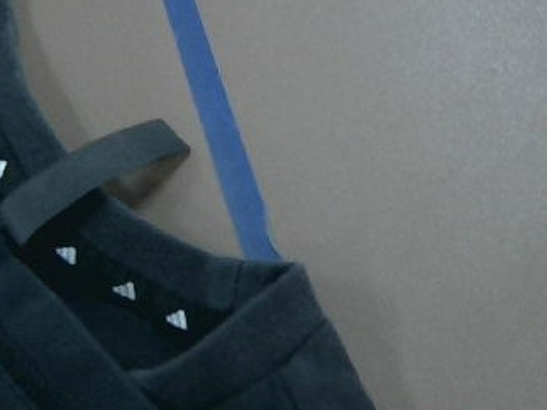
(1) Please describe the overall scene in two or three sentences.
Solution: A dark garment lies on a plain, brownish-grey surface, with its neckline and a fabric loop visible. Small white triangular logos appear along the inside of the neckline. A blue strip extends across the surface from the top of the view to the garment.
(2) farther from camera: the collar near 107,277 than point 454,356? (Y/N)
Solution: Y
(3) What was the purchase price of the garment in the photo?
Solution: The price of the garment cannot be determined from the photo.
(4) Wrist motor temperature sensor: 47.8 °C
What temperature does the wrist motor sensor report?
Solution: The wrist motor sensor reports a temperature of 47.8 °C.
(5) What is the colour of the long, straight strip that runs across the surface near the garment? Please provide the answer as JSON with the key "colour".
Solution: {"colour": "blue"}
